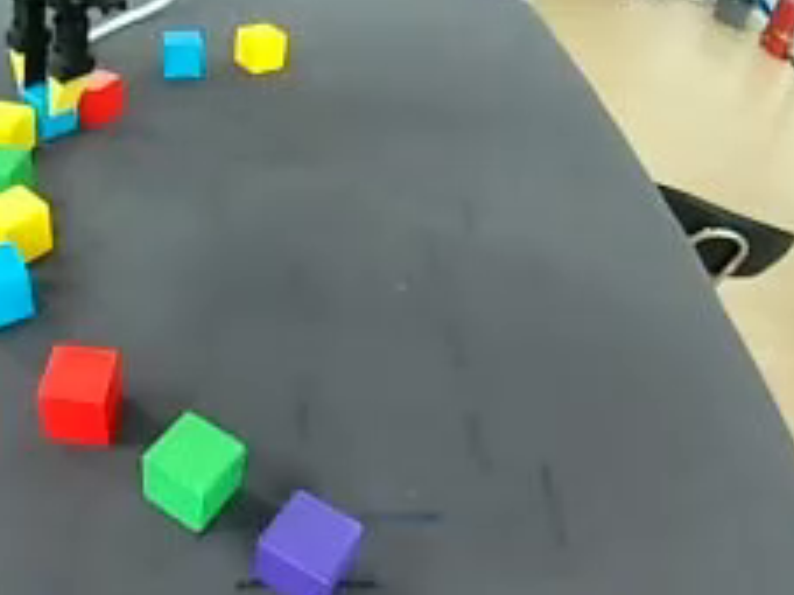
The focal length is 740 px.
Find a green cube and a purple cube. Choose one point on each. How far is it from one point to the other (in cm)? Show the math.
Green cube: pixel (197, 463), depth ≈ 28.0 cm
Purple cube: pixel (306, 551), depth ≈ 26.3 cm
Offset in the image plane ≈ 5.2 cm
Depth offset = 28.0 − 26.3 = 1.7 cm
Straight-line distance = √(offset in the image plane² + depth offset²) = √(5.2² + 1.7²) = 5.5 cm
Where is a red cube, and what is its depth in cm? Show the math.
Location: (82, 393)
Edge pixels: (80, 348), (80, 446)
Size in the image = 446 − 348 = 98 px
Actual size ≈ 4.2 cm
Depth = focal length × actual size ÷ size in the image = 740 × 4.2 ÷ 98 = 31.7 cm
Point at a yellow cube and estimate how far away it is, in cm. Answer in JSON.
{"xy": [12, 218], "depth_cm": 36.2}
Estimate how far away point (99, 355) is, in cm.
30.8
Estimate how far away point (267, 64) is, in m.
0.56
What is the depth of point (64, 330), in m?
0.35
